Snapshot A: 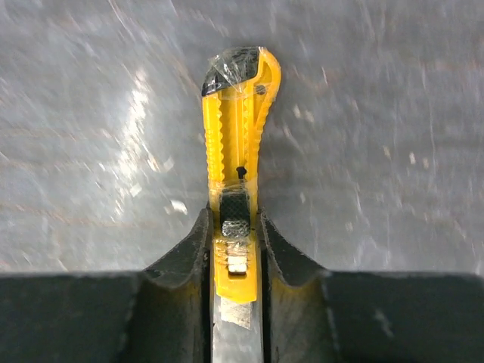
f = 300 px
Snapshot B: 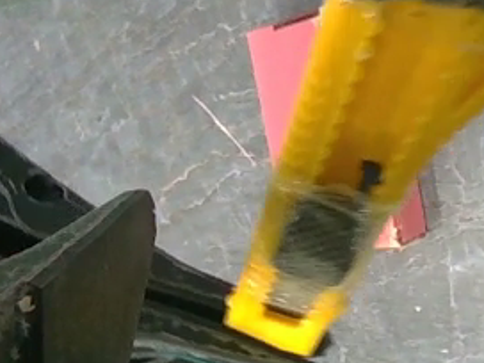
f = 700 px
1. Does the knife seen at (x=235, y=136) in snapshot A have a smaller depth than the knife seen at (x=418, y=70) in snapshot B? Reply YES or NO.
NO.
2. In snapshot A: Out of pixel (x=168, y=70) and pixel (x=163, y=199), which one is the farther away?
pixel (x=163, y=199)
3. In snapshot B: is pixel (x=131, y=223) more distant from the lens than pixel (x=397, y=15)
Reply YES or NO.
YES.
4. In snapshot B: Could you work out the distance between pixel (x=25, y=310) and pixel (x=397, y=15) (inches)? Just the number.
2.5
